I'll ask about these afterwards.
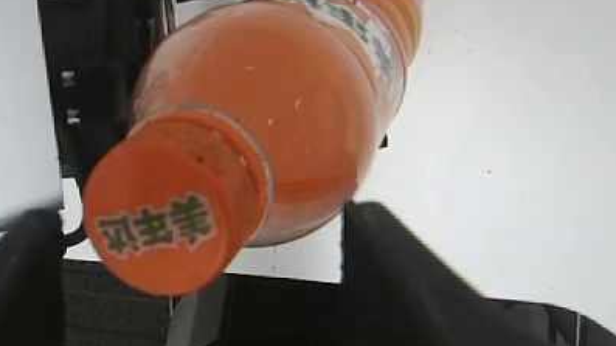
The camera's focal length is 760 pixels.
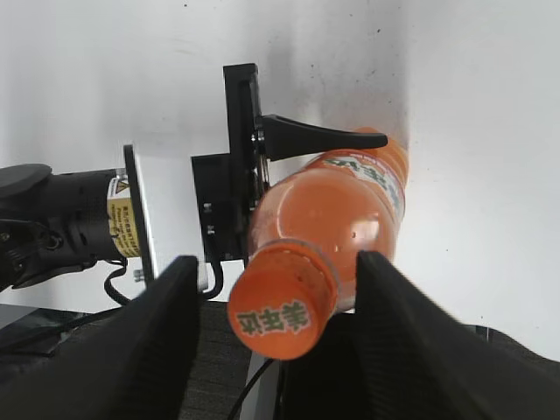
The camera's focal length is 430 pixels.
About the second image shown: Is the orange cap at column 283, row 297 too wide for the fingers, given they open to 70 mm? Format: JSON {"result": false}
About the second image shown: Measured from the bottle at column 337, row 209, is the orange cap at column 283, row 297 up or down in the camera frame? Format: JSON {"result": "down"}
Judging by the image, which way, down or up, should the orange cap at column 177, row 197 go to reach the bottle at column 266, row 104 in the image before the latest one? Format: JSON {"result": "up"}
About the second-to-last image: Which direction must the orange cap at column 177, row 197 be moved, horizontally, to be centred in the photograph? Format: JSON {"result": "right"}
